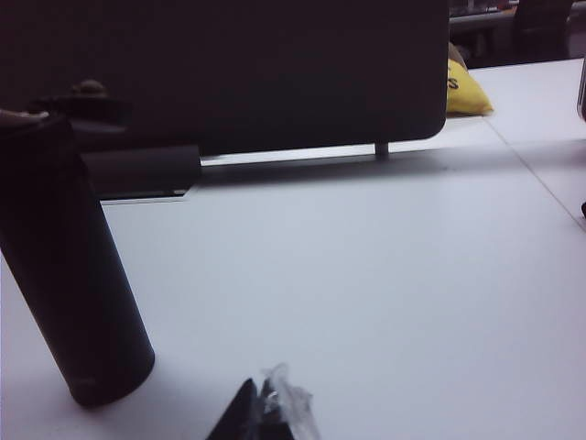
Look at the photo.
Operator: What's the camera depth reading for the point at x=478, y=240? Measure in cm.
Robot: Around 45.1 cm.
Operator: Which object has the greater depth, the point at x=201, y=368 or the point at x=337, y=16?
Robot: The point at x=337, y=16.
Operator: Give me the depth of the point at x=543, y=215. Measure in cm.
Robot: Around 48.1 cm.
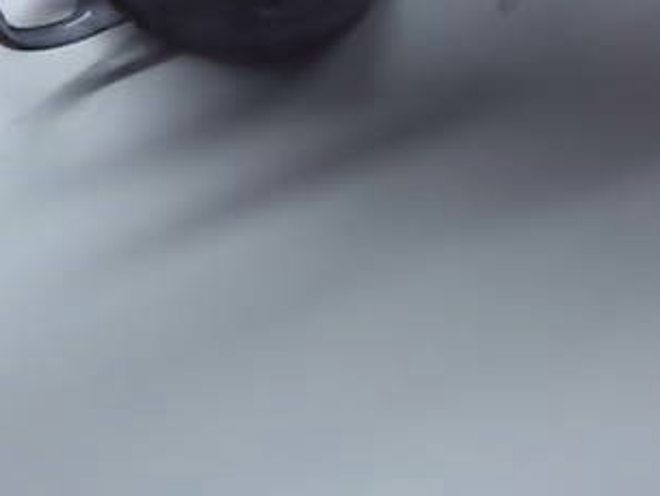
Operator: What's the camera depth reading for the point at x=317, y=102? Measure in cm.
Robot: Around 20.8 cm.
Operator: Give me the depth of the point at x=20, y=178. Measure in cm.
Robot: Around 20.2 cm.
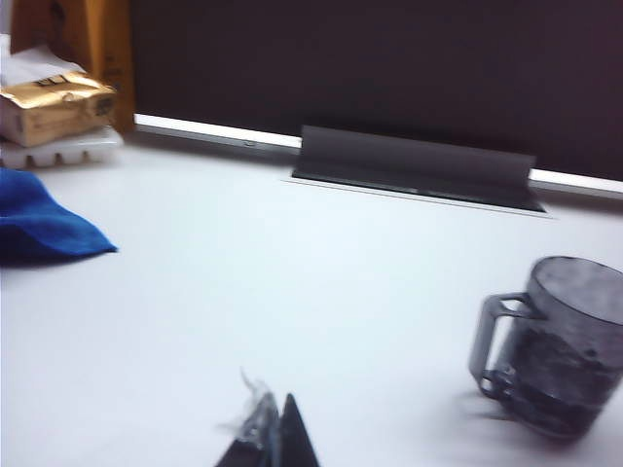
Operator: What's the camera depth reading for the point at x=44, y=68? Measure in cm.
Robot: Around 59.2 cm.
Operator: Give me the depth of the point at x=210, y=316. Measure in cm.
Robot: Around 36.2 cm.
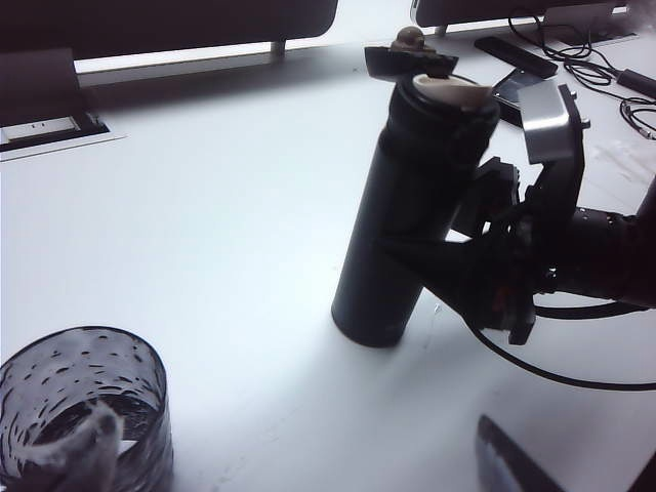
Operator: What's the camera depth reading for the point at x=332, y=315? Measure in cm.
Robot: Around 38.8 cm.
Operator: Give me the depth of the point at x=270, y=405. Measure in cm.
Robot: Around 32.5 cm.
